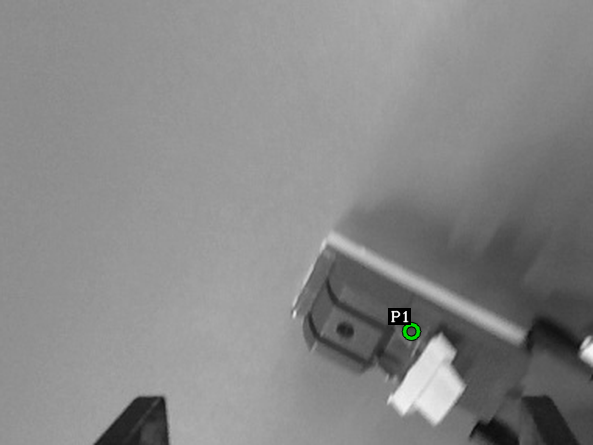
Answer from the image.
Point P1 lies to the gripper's right.
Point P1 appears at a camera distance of 28.9 cm.
